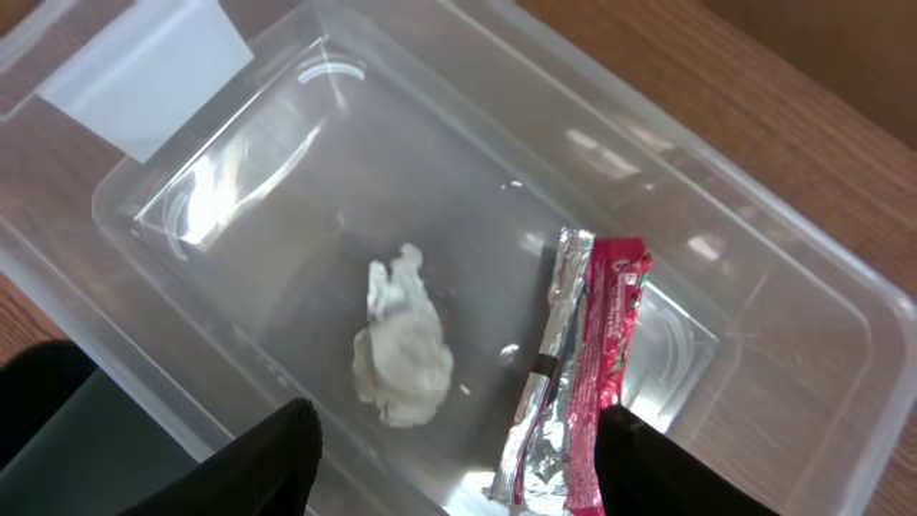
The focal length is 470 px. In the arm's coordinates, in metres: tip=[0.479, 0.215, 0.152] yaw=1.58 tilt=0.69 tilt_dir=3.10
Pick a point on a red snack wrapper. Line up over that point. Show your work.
Red snack wrapper: at (602, 360)
Spot straight below the gripper: (445, 393)
Error right in the picture ~ 0.069 m
Error up in the picture ~ 0.014 m
Picture right, in the arm's axes = (cos(yaw), sin(yaw)) = (cos(1.58), sin(1.58)) = (-0.009, 1.000)
Picture up, in the arm's axes = (-sin(yaw), cos(yaw)) = (-1.000, -0.009)
Move = error right * picture right + error up * picture up = 0.069 * (-0.009, 1.000) + 0.014 * (-1.000, -0.009) = (-0.015, 0.069) m
Goal = tip + move = (0.479, 0.215) + (-0.015, 0.069) = (0.464, 0.284) m
Length of the move = sqrt((-0.015)**2 + 0.069**2) = 0.071 m
Already lined up (within 0.02 m)? 0.071 >= 0.02, so no
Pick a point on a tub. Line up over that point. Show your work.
Tub: at (174, 215)
Spot straight below the gripper: (445, 393)
Error right in the picture ~ -0.152 m
Error up in the picture ~ 0.091 m
Picture right, in the arm's axes = (cos(yaw), sin(yaw)) = (cos(1.58), sin(1.58)) = (-0.009, 1.000)
Picture up, in the arm's axes = (-sin(yaw), cos(yaw)) = (-1.000, -0.009)
Move = error right * picture right + error up * picture up = -0.152 * (-0.009, 1.000) + 0.091 * (-1.000, -0.009) = (-0.090, -0.153) m
Goal = tip + move = (0.479, 0.215) + (-0.090, -0.153) = (0.389, 0.062) m
Length of the move = sqrt((-0.090)**2 + (-0.153)**2) = 0.178 m
Already lined up (within 0.02 m)? 0.178 >= 0.02, so no
